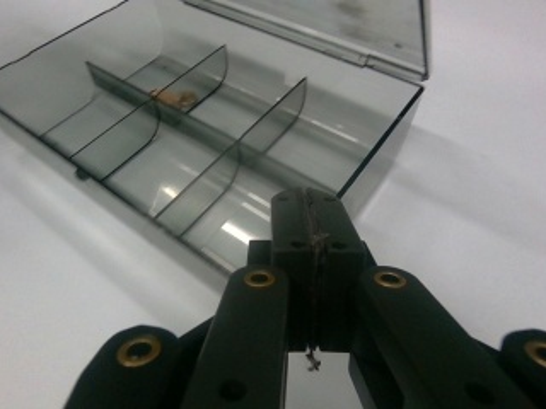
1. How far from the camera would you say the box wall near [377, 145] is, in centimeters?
From where the picture was taken, the box wall near [377, 145] is about 14.7 cm away.
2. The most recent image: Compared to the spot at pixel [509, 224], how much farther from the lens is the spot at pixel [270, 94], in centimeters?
From the camera, the spot at pixel [270, 94] is more distant than the spot at pixel [509, 224] by 5.3 cm.
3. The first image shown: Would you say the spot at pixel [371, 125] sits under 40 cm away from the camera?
Yes
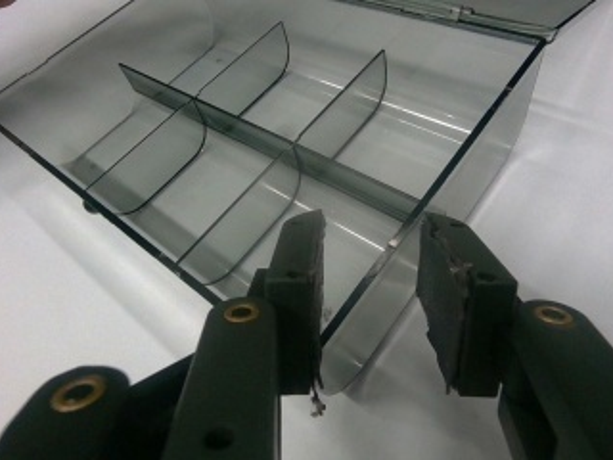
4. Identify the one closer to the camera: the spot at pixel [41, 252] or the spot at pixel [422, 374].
Looking at the spot at pixel [41, 252] and the spot at pixel [422, 374], the camera sits closer to the spot at pixel [422, 374].
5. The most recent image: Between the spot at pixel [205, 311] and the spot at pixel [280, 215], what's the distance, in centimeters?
Straight-line distance, the spot at pixel [205, 311] to the spot at pixel [280, 215]: 4.6 cm.
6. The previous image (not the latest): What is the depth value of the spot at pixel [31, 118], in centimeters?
The estimated depth of the spot at pixel [31, 118] from the camera is 20.8 cm.
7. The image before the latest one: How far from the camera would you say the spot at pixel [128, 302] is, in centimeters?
The depth of the spot at pixel [128, 302] is 16.0 cm.
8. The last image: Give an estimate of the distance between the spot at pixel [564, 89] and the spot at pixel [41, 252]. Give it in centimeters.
Measured point to point, the spot at pixel [564, 89] and the spot at pixel [41, 252] are 24.0 cm apart.
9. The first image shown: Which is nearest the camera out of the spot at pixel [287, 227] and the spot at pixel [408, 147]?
In the depth comparison of the spot at pixel [287, 227] and the spot at pixel [408, 147], the closer one is the spot at pixel [287, 227].
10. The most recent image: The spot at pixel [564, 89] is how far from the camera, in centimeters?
The distance from the camera to the spot at pixel [564, 89] comes out to 17.1 cm.
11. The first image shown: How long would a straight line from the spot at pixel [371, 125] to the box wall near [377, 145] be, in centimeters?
Straight-line distance, the spot at pixel [371, 125] to the box wall near [377, 145]: 6.8 cm.
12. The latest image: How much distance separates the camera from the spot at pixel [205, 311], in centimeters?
The spot at pixel [205, 311] lies at roughly 15.5 cm from the camera.
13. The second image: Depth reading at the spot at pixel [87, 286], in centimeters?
The range from the camera to the spot at pixel [87, 286] is 17.5 cm.
